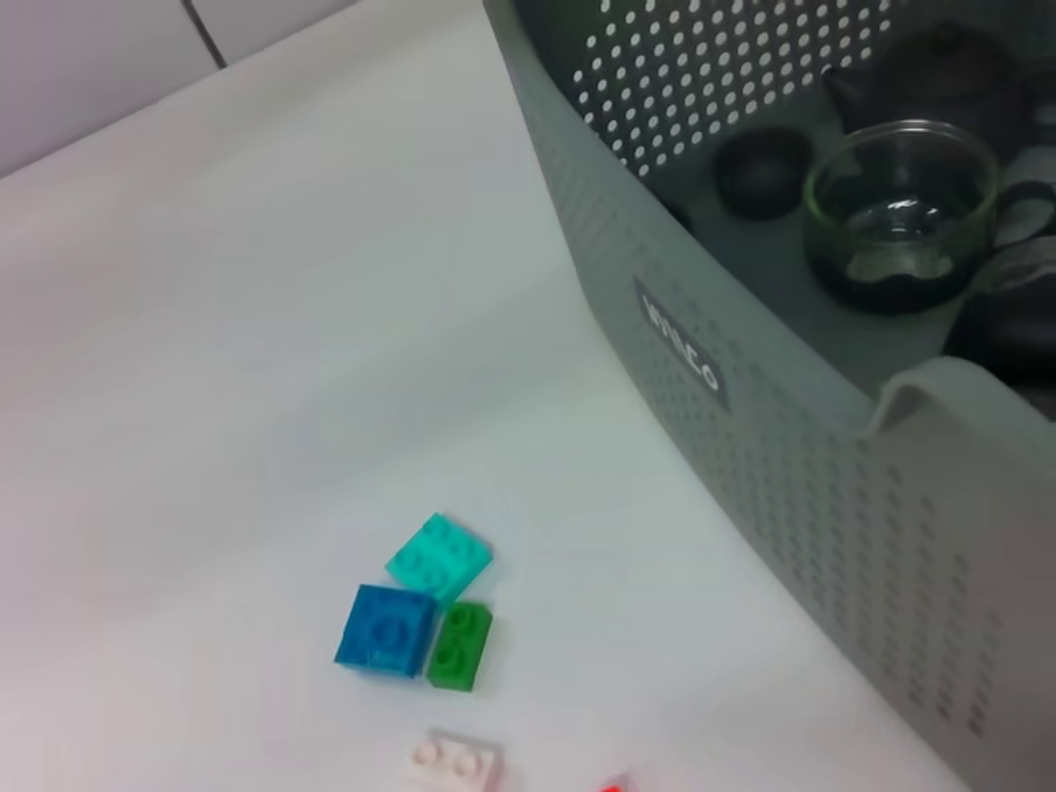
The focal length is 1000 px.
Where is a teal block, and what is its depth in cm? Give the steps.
Position in the image: (441, 560)
Opposite edges: (414, 589), (466, 532)
Size in the image = sqrt((466 - 414)^2 + (589 - 532)^2) = 77 px
Physical size: about 3.1 cm
Distance from the camera = focal length * physical size / size in the image = 1000 * 3.1 / 77 = 40.3 cm
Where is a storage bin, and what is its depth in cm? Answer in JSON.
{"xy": [885, 474], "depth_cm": 21.7}
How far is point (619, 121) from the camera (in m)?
0.466
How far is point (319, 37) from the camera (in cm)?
72.8
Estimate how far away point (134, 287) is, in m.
0.595
